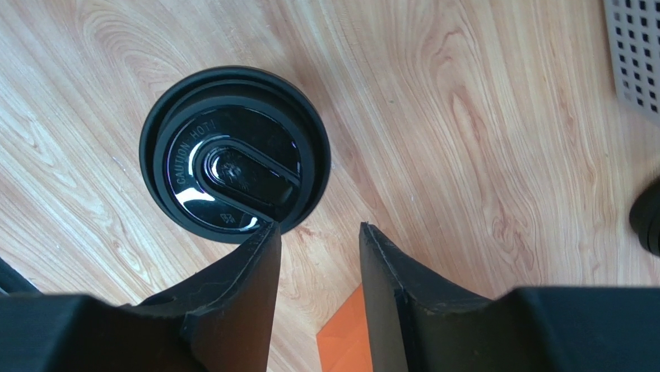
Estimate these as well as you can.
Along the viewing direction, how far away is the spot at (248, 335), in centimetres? 8.5 centimetres.
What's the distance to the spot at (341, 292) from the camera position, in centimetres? 33.3 centimetres.
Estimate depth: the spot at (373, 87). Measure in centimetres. 26.4 centimetres.
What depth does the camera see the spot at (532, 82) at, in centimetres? 28.5 centimetres.
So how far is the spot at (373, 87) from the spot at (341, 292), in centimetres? 18.4 centimetres.
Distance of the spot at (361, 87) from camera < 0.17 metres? No.
